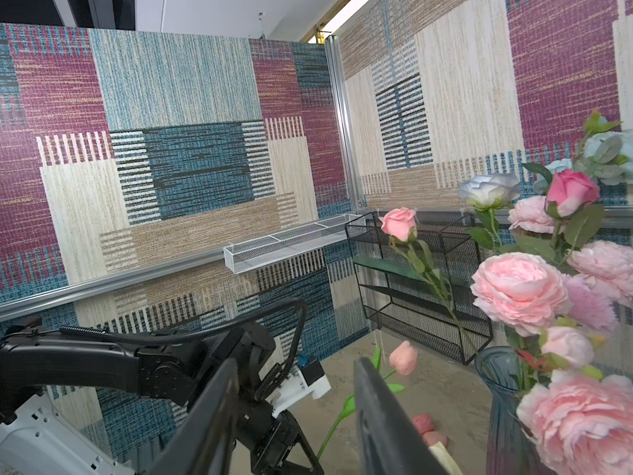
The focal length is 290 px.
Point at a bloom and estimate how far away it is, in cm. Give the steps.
Pixel: (519, 288)
Edges: (499, 320), (545, 260)
Span in the image = √((545 - 499)² + (320 - 260)²) = 76 px
Real span ≈ 6.9 cm
Depth = focal length · real span / span in the image = 290 · 6.9 / 76 = 26.3 cm
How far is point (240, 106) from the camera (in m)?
0.83
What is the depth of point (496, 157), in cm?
62.1
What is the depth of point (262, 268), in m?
0.88
